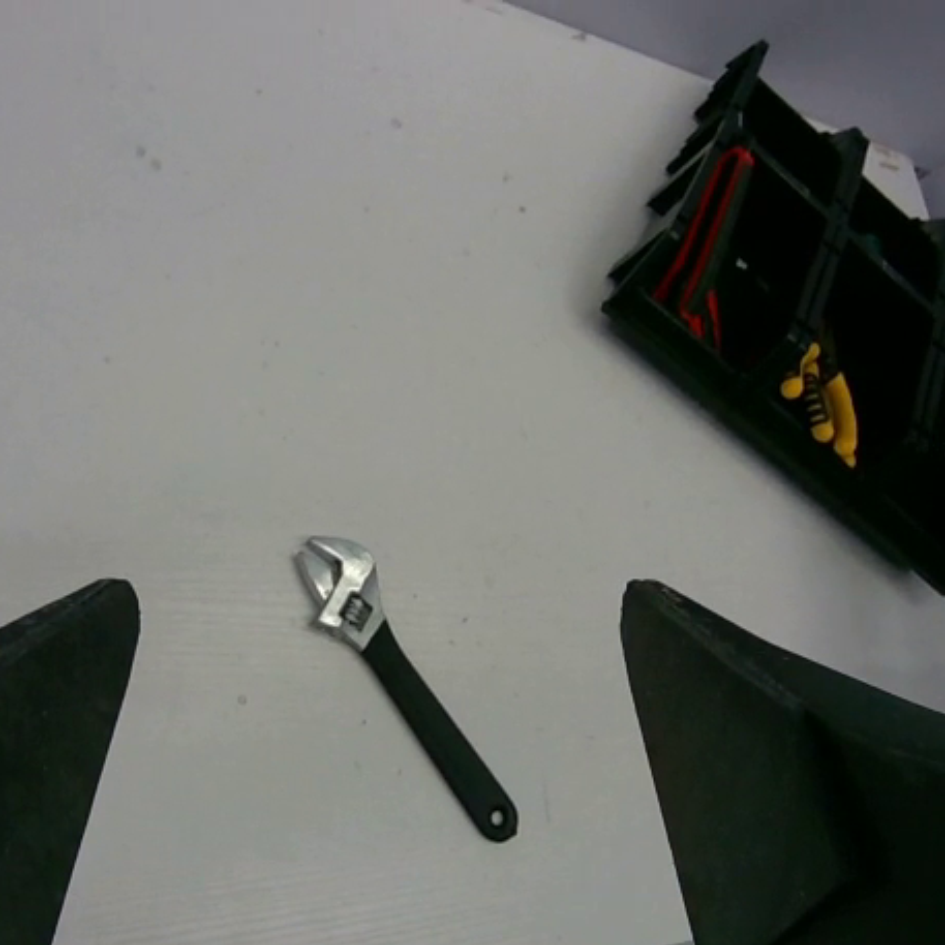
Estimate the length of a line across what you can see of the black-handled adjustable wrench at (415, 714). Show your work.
Real size ≈ 18.4 cm
Endpoints: (313, 536), (487, 839)
Size in the image = √((487 - 313)² + (839 - 536)²) = 349 px
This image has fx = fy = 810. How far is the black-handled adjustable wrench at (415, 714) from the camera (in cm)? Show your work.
Distance from the camera = focal length × real size / size in the image = 810 × 18.4 / 349 = 42.7 cm
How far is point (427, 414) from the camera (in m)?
0.49
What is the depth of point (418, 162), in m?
0.55
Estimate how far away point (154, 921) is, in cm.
35.2
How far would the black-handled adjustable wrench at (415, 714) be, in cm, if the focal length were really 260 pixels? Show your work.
Distance from the camera = focal length × real size / size in the image = 260 × 18.4 / 349 = 13.7 cm
